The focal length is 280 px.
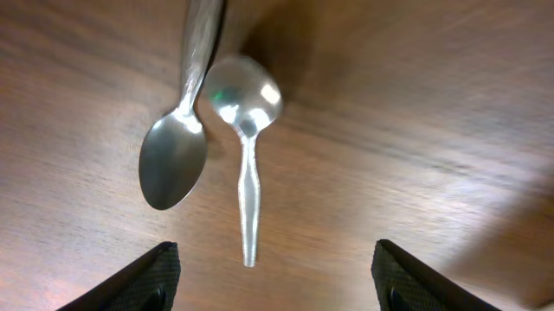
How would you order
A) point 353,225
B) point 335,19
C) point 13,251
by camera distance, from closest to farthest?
point 335,19, point 353,225, point 13,251

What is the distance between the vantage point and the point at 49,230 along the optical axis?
0.626 feet

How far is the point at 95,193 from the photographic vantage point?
0.526 feet

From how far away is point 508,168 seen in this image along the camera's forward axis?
11.5 cm

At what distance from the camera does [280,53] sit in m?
0.100

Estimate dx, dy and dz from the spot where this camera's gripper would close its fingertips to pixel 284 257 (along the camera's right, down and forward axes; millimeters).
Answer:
(5, 29, 78)

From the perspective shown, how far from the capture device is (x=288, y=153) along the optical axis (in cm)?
12.5

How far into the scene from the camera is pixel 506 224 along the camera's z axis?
0.436 feet

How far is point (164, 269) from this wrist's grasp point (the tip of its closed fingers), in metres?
0.035

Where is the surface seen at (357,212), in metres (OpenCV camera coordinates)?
(0.040, 0.028, 0.141)

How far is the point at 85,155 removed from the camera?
0.143m

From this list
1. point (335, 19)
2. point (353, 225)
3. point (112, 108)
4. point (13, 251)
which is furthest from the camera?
point (13, 251)

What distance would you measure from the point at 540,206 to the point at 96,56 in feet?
0.652

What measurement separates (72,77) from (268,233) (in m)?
0.120

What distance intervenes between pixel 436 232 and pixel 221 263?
131 mm

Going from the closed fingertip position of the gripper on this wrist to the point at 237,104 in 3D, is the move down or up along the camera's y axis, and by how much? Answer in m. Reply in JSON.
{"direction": "up", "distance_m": 0.053}

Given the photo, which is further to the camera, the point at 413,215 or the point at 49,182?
the point at 49,182

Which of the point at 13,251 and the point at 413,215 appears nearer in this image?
the point at 413,215

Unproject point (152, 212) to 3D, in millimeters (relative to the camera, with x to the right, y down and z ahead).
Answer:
(-73, 33, 164)

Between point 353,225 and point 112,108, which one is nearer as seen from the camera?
point 112,108

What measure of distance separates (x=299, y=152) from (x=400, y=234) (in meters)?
0.073

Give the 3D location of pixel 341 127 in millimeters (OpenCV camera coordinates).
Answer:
(26, -12, 114)

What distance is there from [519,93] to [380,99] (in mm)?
46

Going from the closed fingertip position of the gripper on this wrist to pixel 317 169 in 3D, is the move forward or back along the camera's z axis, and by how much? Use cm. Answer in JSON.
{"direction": "forward", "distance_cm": 3.3}

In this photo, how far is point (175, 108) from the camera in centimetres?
11.8

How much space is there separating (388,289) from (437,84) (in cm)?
7.1

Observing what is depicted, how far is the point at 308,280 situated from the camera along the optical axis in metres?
0.185
